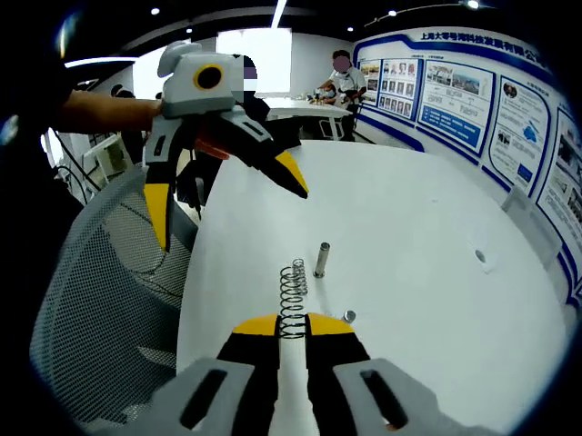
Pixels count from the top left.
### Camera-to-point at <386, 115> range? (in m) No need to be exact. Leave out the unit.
2.80

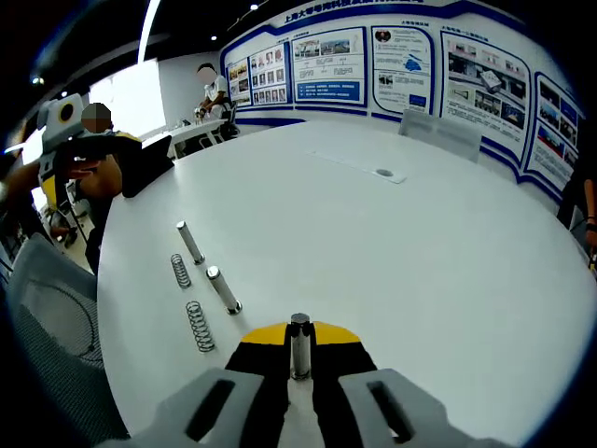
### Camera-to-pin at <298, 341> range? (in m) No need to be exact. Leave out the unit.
0.11

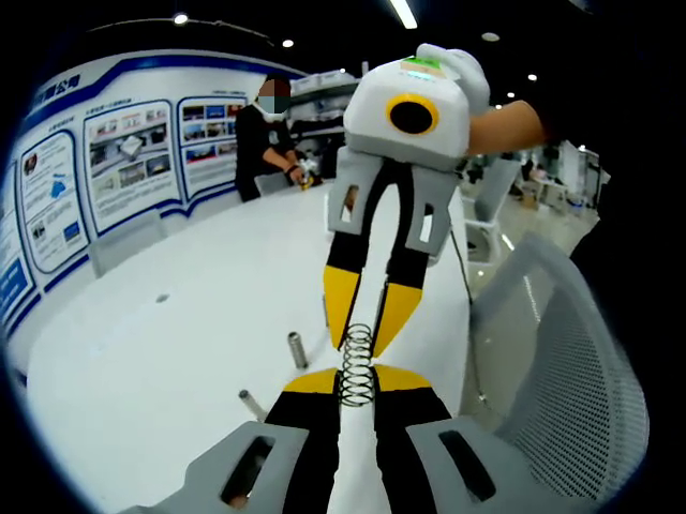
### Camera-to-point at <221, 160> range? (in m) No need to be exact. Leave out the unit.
2.02

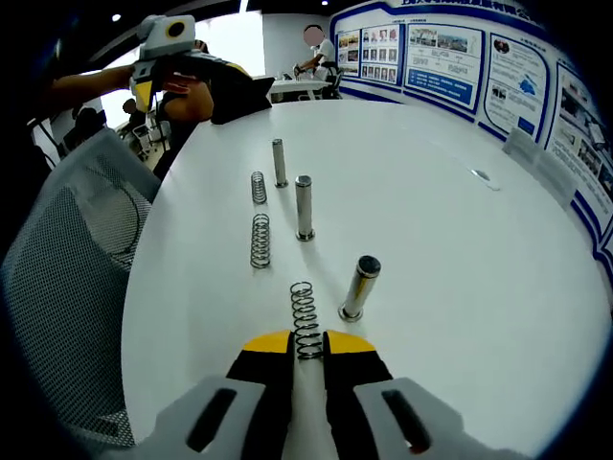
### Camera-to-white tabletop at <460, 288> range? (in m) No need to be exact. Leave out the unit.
0.14

